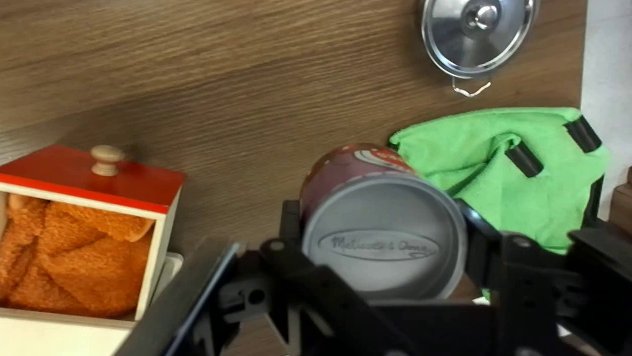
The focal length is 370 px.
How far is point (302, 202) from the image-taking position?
152mm

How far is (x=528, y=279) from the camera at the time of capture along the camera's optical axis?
0.313 feet

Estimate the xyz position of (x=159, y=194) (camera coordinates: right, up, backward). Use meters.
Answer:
(-0.122, -0.013, -0.286)

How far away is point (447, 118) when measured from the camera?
0.366 metres

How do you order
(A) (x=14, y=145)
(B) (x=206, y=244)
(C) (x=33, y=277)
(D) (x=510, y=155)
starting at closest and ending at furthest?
(B) (x=206, y=244) → (C) (x=33, y=277) → (A) (x=14, y=145) → (D) (x=510, y=155)

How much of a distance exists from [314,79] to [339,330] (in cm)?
28.8

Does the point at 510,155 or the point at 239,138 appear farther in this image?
the point at 510,155

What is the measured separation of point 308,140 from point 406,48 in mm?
123

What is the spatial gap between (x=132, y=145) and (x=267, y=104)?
12.9cm

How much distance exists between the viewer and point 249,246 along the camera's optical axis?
0.394 meters

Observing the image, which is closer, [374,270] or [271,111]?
[374,270]

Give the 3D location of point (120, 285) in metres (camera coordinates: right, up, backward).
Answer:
(-0.157, -0.087, -0.295)

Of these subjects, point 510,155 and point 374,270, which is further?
point 510,155

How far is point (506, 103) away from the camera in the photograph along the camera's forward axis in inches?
14.80

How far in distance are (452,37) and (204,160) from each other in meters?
0.250

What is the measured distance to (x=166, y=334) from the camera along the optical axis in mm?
82

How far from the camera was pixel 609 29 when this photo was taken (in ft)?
1.211

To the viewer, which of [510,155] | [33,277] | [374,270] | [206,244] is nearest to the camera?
[206,244]

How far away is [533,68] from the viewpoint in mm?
364

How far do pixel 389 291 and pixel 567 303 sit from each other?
58mm

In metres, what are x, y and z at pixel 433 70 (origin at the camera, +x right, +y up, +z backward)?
(0.112, 0.102, -0.351)

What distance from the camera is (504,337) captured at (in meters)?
0.074

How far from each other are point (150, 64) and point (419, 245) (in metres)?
0.277
